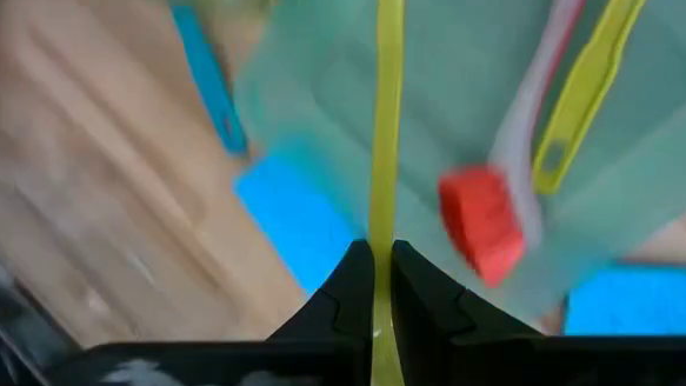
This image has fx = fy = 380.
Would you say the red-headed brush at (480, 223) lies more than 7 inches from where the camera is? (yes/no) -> Yes
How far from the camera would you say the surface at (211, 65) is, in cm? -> Looks like 27.5 centimeters.
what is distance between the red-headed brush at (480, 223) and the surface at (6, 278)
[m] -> Roughly 0.577 meters in a straight line.
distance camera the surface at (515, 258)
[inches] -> About 8.6 inches.
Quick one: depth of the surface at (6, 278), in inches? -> I'd say 19.1 inches.
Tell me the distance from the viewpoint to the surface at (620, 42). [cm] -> 17.0 centimeters, roughly.
